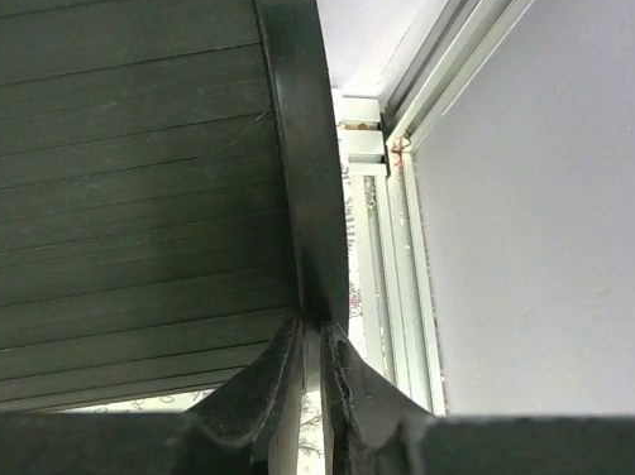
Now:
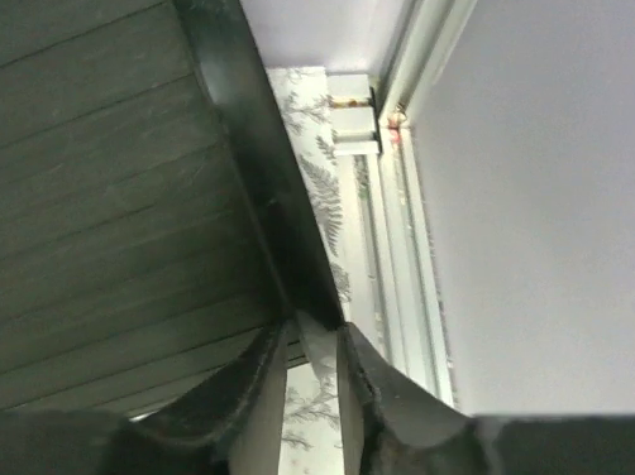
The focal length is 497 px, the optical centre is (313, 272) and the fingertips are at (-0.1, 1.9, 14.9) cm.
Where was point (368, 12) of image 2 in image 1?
[391, 45]
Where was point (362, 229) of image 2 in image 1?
[370, 246]
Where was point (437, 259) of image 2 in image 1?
[433, 279]
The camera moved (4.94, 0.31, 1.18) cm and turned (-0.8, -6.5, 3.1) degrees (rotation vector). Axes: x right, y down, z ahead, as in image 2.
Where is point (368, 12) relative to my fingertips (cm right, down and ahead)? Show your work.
Same point in image 1: (391, 45)
Lens distortion: small
Without the rotation = (391, 45) rotated by (0.8, 6.5, -3.1) degrees = (438, 26)
Disparity in x = 438 - 368 = 70 px
Pixels from centre = 438 - 313 = 125 px
Depth = (focal length * move right - pixels from centre * move ahead) / disparity = (497 * 4.94 - 125 * 1.18) / 70 = (2455.18 - 147.5) / 70 = 2307.68 / 70 = 33.0 cm
Right of the camera ≈ 3.7 cm
Down from the camera ≈ -17.5 cm
Offset = (right, down, depth) - fingertips = (3.7, -17.5, 33.0) - (-0.1, 1.9, 14.9) = (3.8, -19.4, 18.1) cm
Between the fingers? no
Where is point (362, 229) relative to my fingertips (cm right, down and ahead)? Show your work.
Same point in image 1: (370, 246)
Lens distortion: small
Without the rotation = (370, 246) rotated by (0.8, 6.5, -3.1) degrees = (426, 234)
Disparity in x = 426 - 362 = 64 px
Pixels from centre = 426 - 313 = 113 px
Depth = (focal length * move right - pixels from centre * move ahead) / disparity = (497 * 4.94 - 113 * 1.18) / 64 = (2455.18 - 133.34) / 64 = 2321.84 / 64 = 36.3 cm
Right of the camera = (x - centre x) * depth / focal length = (362 - 313) * 36.3 / 497 = 3.6 cm
Down from the camera = (y - centre y) * depth / focal length = (229 - 272) * 36.3 / 497 = -3.1 cm
Offset = (right, down, depth) - fingertips = (3.6, -3.1, 36.3) - (-0.1, 1.9, 14.9) = (3.7, -5.0, 21.4) cm
Between the fingers? no
